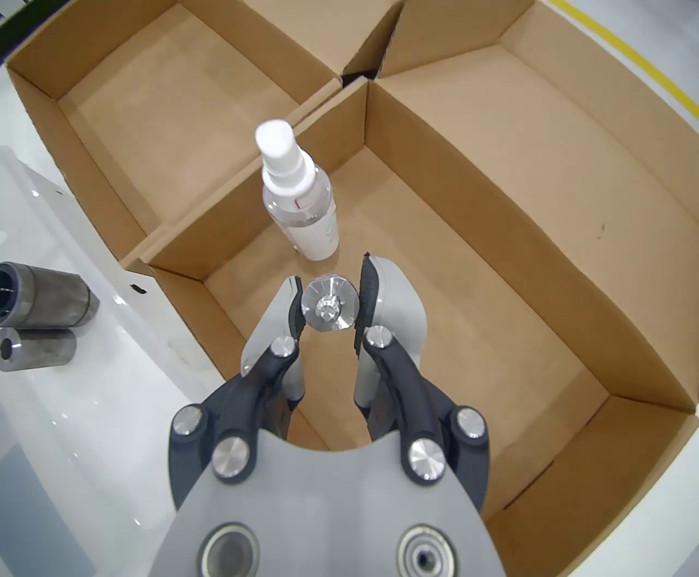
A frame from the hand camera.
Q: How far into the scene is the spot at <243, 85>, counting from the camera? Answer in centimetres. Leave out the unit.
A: 27.5
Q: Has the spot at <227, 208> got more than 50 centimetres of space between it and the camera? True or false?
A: False.
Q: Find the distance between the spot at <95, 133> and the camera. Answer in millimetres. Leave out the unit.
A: 279
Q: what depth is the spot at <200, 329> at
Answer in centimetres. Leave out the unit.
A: 17.6
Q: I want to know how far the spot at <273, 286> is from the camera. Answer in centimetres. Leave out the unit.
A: 23.7
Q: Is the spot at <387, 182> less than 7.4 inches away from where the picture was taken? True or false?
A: False.
